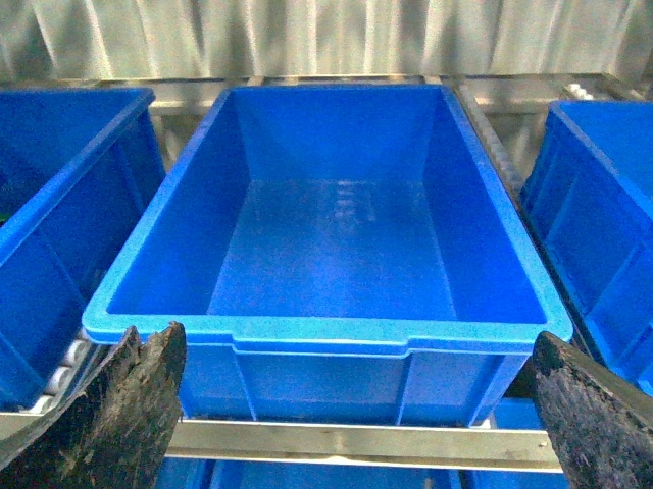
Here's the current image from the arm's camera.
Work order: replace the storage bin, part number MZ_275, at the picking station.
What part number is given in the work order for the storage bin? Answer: MZ_275
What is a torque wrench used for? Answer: It is used to tighten a bolt or nut to a set amount of turning force.
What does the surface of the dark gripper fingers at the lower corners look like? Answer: It looks rough, with a fine, streaky dark grey and black texture.
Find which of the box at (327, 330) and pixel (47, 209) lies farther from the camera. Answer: Pixel (47, 209) is further away.
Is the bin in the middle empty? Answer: Yes, there is nothing inside the middle bin.
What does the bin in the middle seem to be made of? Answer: It seems to be made of smooth, shiny plastic.
